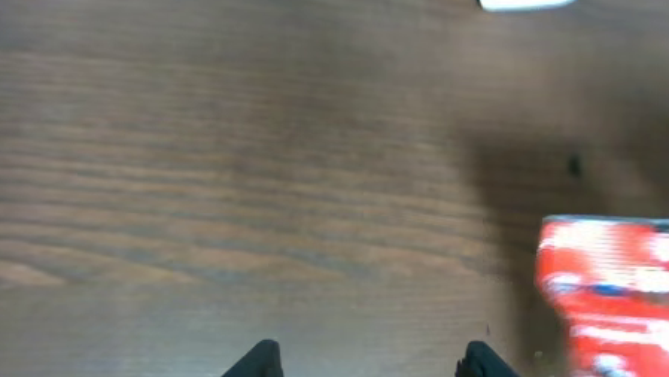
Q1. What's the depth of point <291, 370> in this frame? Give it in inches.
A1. 11 in, roughly.

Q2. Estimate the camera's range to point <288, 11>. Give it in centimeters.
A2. 34 cm or so.

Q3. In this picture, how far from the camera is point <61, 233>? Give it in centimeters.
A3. Around 29 cm.

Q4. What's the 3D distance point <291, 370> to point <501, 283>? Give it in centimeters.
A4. They're about 15 cm apart.

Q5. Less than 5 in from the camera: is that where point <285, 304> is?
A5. no

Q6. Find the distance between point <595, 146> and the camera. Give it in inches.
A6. 14 in or so.

